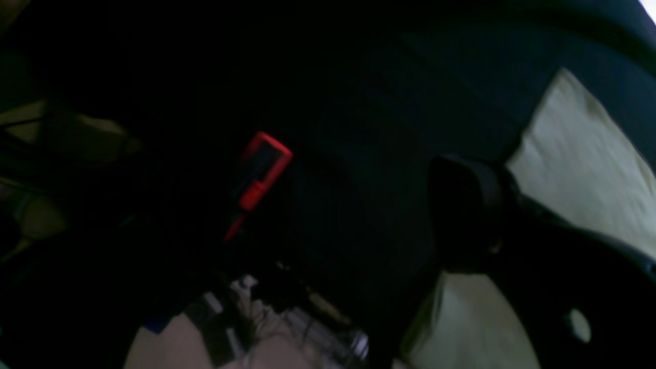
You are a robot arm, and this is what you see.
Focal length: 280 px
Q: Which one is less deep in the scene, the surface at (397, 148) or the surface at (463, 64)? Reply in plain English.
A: Checking the surface at (397, 148) against the surface at (463, 64), the one with less depth is the surface at (397, 148).
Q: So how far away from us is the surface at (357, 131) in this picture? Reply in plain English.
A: The surface at (357, 131) has a depth from the camera of 0.239 metres.
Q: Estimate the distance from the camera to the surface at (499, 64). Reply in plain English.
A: Seen from the camera, the surface at (499, 64) lies at a depth of 0.293 metres.
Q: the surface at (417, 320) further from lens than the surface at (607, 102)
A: No.
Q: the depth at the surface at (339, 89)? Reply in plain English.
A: The range from the camera to the surface at (339, 89) is 0.244 metres.
